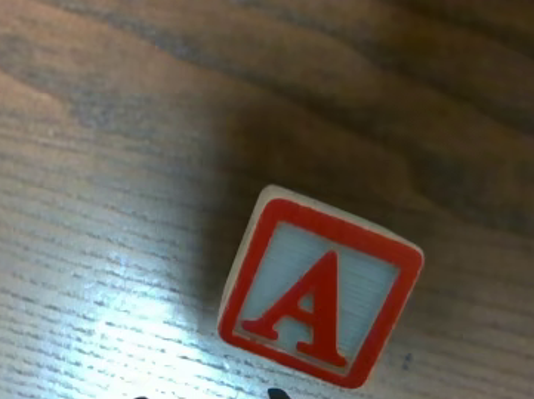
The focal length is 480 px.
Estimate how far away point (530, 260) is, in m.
0.108
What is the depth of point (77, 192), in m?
0.116
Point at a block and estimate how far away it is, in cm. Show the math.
Location: (326, 271)
Opposite edges: (235, 257), (395, 320)
Size in the image = sqrt((395 - 235)^2 + (320 - 257)^2) = 172 px
Real size ≈ 3.0 cm
Depth = focal length * real size / size in the image = 480 * 3.0 / 172 = 8.4 cm
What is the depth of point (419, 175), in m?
0.107
